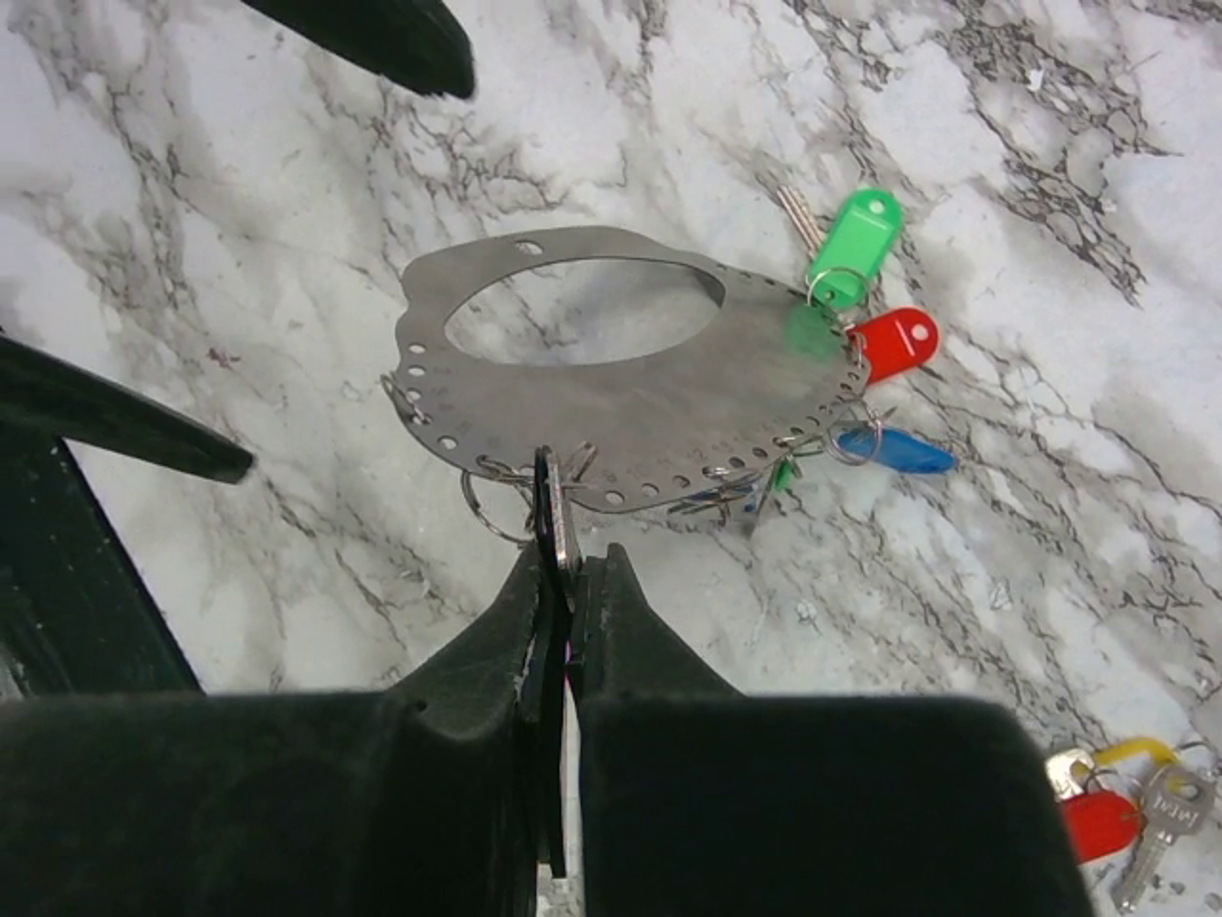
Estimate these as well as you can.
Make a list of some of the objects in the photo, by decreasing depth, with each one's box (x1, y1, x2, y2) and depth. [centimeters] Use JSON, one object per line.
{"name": "silver key", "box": [777, 185, 823, 260], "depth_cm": 28.3}
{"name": "green key tag", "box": [769, 458, 800, 493], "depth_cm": 27.1}
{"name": "green key tag", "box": [808, 189, 903, 311], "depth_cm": 27.0}
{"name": "red key tag", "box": [850, 308, 939, 384], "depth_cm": 26.4}
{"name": "blue key tag", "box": [836, 428, 957, 474], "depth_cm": 26.3}
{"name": "silver key", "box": [1111, 764, 1216, 913], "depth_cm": 25.2}
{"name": "red key tag", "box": [1060, 789, 1142, 864], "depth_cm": 25.0}
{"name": "metal key ring", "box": [475, 455, 533, 487], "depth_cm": 16.0}

